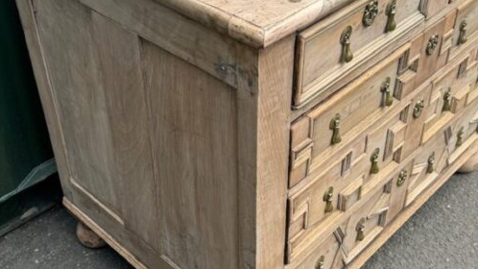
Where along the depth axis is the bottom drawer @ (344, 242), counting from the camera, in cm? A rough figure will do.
approximately 229 cm
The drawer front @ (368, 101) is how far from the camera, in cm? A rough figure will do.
approximately 208 cm
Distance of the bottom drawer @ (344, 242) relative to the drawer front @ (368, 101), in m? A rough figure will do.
approximately 0.38 m
